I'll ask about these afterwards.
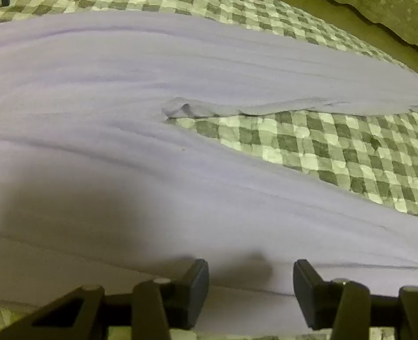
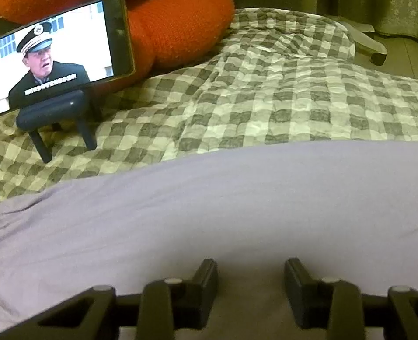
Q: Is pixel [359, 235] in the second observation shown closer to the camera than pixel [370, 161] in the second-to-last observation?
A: Yes.
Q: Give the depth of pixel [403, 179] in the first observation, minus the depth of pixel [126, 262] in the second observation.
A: 111 mm.
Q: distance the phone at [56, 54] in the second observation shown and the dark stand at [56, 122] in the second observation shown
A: About 62 mm.
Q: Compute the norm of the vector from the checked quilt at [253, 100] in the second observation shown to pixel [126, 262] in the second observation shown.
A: About 179 mm.
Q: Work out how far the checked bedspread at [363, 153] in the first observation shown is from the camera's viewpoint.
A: About 295 mm.
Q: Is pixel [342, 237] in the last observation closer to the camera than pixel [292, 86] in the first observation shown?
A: Yes.
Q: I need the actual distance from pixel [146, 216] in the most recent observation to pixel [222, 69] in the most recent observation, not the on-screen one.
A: About 226 mm.
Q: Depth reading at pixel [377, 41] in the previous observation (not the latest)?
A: About 1618 mm.
